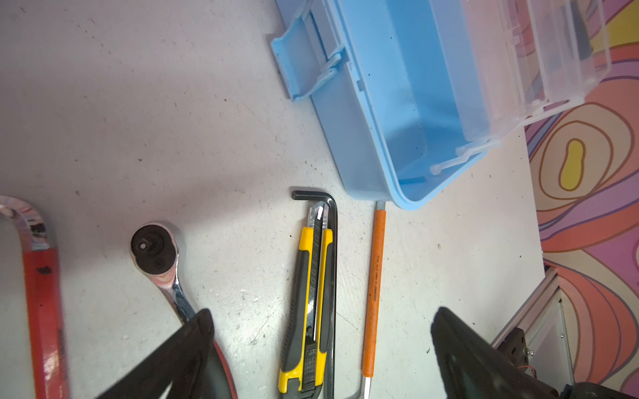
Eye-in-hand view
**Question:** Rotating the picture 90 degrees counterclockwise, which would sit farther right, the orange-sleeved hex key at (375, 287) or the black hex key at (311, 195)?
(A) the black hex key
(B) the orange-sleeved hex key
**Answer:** B

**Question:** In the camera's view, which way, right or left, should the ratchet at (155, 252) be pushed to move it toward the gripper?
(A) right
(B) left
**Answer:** A

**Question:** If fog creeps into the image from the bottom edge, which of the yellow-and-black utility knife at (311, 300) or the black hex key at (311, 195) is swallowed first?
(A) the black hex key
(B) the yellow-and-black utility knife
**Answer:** B

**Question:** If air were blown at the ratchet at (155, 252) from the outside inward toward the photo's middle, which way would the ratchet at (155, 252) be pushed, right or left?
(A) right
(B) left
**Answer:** A

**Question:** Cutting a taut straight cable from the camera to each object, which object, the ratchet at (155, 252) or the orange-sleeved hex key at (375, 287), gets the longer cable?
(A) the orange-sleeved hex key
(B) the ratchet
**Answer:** A

